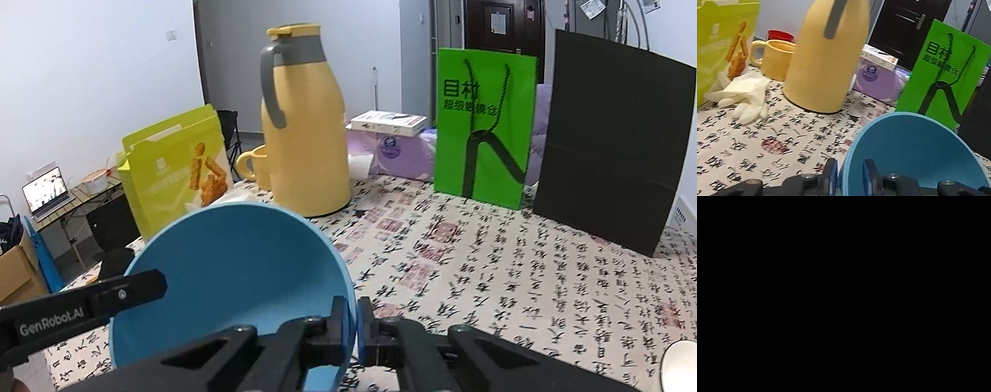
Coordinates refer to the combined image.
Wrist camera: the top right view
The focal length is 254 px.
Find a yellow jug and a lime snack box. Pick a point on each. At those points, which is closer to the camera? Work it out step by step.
Yellow jug: at (829, 53), depth: about 48.2 cm
Lime snack box: at (713, 49), depth: about 38.0 cm
Compare the depths: 38.0 < 48.2
Answer: lime snack box
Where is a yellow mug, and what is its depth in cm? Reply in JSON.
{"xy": [774, 58], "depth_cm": 59.2}
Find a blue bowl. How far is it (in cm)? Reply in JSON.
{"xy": [915, 158], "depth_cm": 22.3}
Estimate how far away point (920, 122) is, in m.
0.218
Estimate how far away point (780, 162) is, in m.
0.360
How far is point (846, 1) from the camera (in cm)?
41.4
